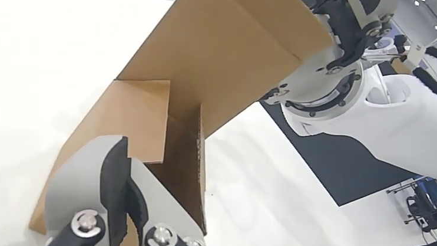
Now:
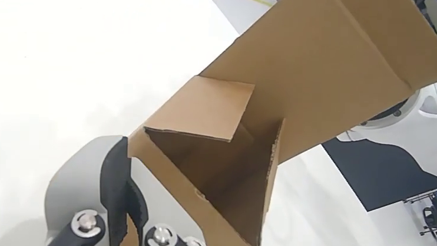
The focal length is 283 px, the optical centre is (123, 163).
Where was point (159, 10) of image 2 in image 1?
[126, 20]
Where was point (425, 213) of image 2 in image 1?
[409, 202]
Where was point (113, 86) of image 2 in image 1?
[78, 96]
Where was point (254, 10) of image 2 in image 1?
hidden
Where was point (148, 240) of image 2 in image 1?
on the gripper
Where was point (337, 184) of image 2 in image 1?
[305, 178]
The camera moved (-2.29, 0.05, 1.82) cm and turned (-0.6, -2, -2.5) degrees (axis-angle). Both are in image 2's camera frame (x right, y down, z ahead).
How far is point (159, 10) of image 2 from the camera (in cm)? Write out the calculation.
In image 1: (126, 20)
Lens distortion: small
Corrected for the turn = (126, 20) rotated by (0.6, 2, 2.5) degrees = (142, 17)
Shift in x = 142 - 159 = -17 px
Pixels from centre = 142 - 123 = 19 px
Depth = (focal length × move right - pixels from centre × move ahead) / shift = (283 × (-2.29) - 19 × 1.82) / (-17) = (-648.07 - 34.58) / (-17) = -682.65 / (-17) = 40.2 cm
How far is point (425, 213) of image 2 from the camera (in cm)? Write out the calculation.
In image 1: (409, 202)
Lens distortion: too large to triangulate
Estimated depth ≈ 420.5 cm
